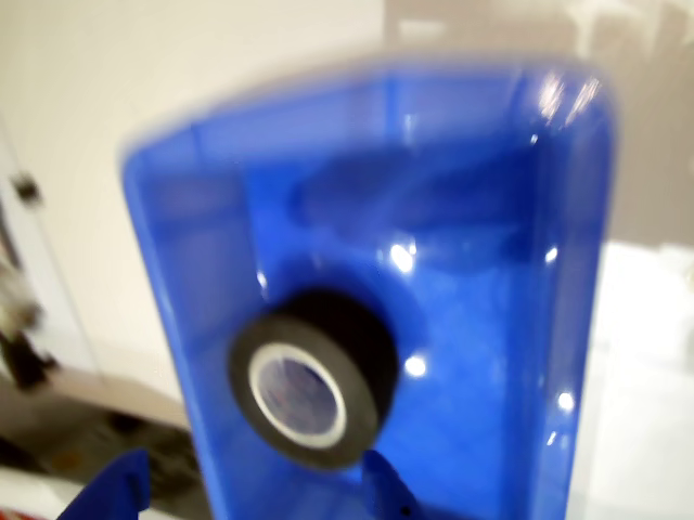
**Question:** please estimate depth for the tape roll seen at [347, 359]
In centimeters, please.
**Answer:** ~15 cm

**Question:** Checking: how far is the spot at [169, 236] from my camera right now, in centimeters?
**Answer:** ~15 cm

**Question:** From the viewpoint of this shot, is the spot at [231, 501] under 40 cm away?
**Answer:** yes

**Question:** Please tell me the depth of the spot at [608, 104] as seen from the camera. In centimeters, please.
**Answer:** ~11 cm

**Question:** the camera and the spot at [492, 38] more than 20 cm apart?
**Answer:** no

